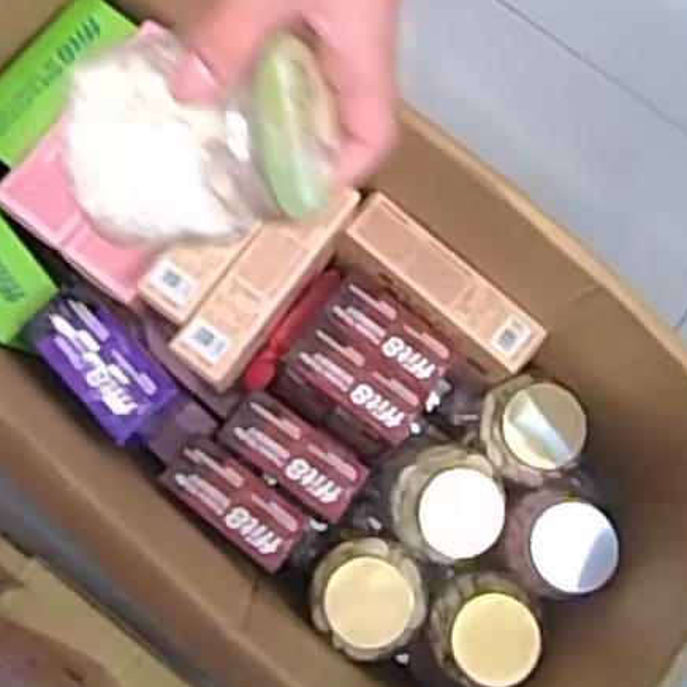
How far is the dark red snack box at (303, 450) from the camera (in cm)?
76.6
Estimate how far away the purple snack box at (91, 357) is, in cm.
72.3
